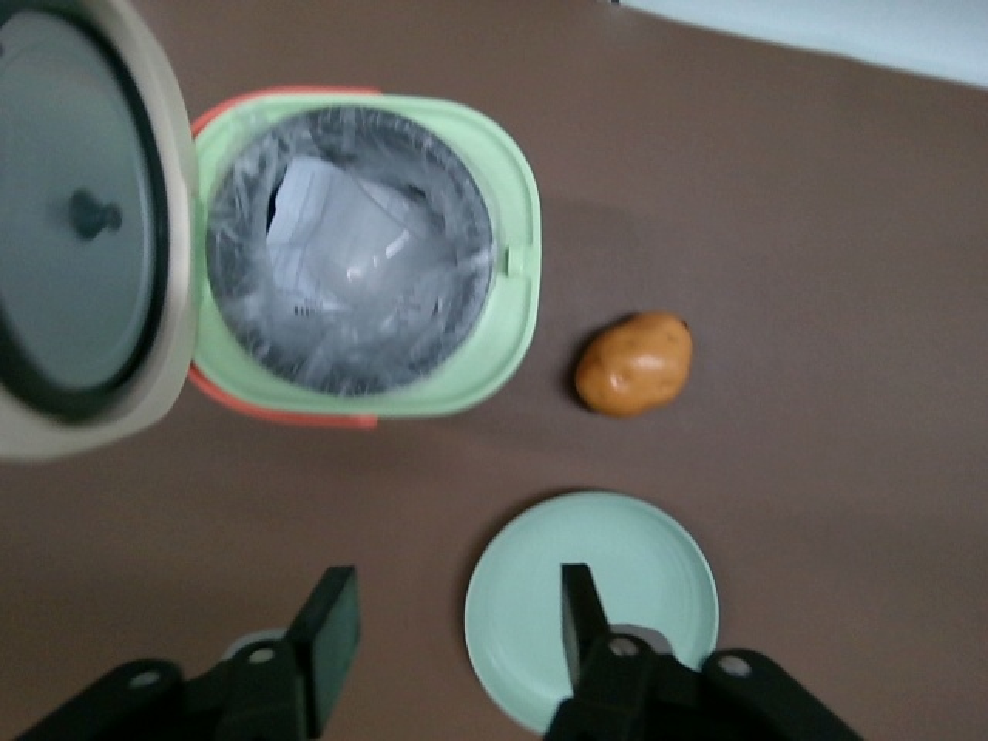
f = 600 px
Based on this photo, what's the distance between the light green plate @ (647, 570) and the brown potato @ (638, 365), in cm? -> 17.5 centimetres
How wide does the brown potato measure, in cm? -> 9.0 centimetres
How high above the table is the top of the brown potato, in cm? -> 5.4 centimetres
